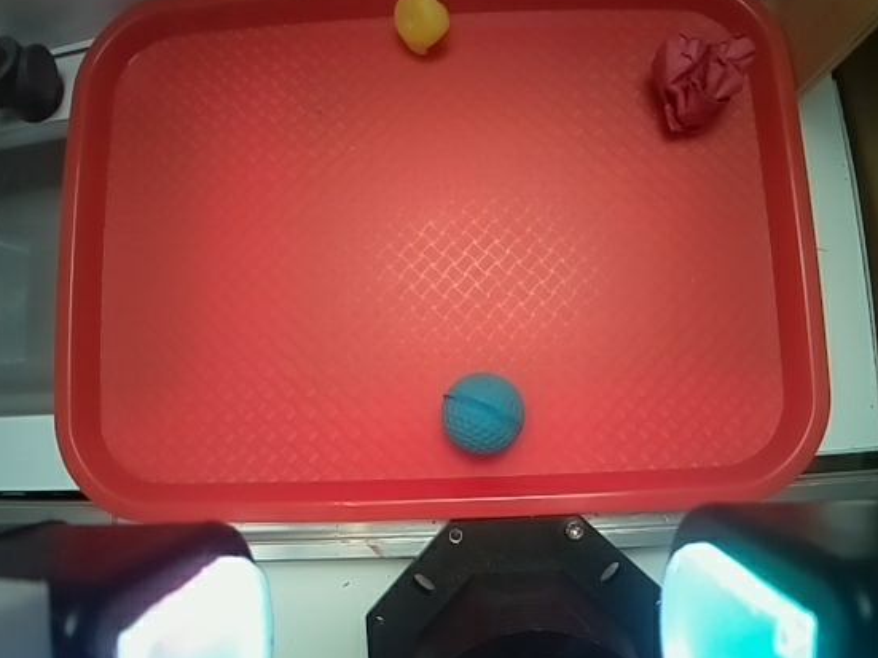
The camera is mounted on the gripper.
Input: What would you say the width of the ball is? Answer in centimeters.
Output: 4.2 centimeters
